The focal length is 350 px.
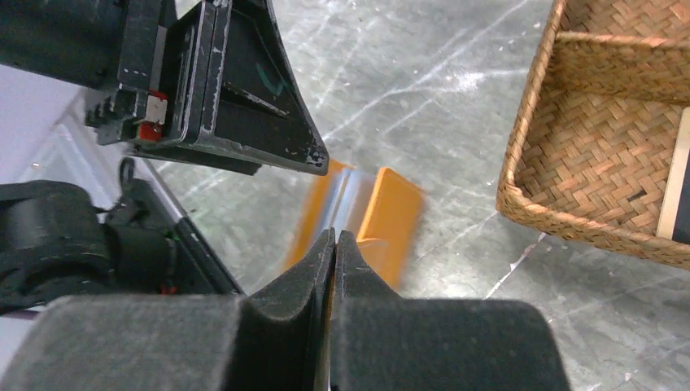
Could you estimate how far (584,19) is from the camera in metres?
0.25

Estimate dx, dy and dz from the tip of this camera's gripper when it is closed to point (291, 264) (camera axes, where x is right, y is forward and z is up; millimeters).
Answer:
(-46, 155, -42)

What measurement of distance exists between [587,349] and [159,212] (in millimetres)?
386

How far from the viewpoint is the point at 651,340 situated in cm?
20.4

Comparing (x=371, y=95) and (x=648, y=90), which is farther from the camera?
(x=371, y=95)

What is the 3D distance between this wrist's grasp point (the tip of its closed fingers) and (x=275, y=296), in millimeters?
72

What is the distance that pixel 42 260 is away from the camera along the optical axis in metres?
0.22

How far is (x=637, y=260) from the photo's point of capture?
214 millimetres

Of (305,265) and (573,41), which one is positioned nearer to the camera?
(305,265)

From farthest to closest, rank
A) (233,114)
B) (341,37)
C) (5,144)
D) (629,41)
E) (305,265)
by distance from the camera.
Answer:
(5,144), (341,37), (629,41), (233,114), (305,265)

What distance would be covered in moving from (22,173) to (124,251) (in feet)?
1.13

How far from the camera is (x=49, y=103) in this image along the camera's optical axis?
0.47 meters

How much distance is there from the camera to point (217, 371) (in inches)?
1.16

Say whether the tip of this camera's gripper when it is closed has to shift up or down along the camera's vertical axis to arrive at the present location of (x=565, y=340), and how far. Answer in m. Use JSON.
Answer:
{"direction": "down", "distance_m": 0.073}

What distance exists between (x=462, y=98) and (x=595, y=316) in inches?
6.85

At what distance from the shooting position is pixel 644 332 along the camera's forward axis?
0.21 meters

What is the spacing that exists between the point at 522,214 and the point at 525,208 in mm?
16

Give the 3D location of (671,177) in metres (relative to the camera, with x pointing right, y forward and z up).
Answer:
(0.194, 0.212, 0.010)

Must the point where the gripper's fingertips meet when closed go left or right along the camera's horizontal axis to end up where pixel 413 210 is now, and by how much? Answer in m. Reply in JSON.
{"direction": "right", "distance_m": 0.053}

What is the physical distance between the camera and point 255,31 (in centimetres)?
15.4

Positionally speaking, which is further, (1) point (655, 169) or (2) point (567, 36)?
(1) point (655, 169)

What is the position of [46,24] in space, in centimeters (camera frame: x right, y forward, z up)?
(-10.5, 12.1, 5.8)

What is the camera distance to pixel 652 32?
9.19 inches

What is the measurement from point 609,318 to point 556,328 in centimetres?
3.1

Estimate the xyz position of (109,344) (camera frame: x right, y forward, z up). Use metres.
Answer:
(-0.021, 0.031, -0.013)

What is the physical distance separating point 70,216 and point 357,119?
8.98 inches

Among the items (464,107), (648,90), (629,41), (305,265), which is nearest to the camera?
(305,265)
